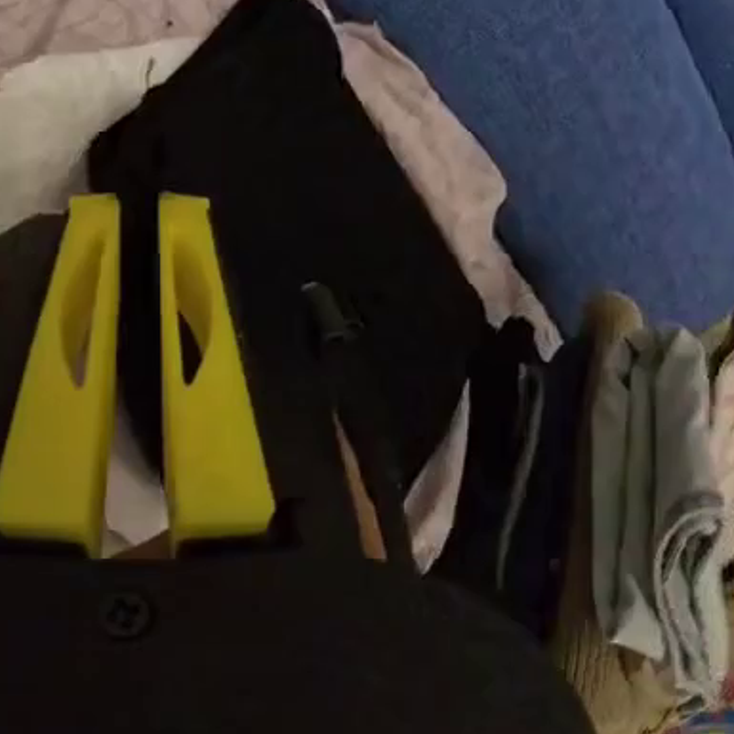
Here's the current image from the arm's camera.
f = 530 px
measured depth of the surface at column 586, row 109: 737 mm
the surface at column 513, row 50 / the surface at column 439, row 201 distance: 244 mm
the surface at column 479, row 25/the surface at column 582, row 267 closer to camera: The surface at column 479, row 25
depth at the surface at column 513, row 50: 675 mm
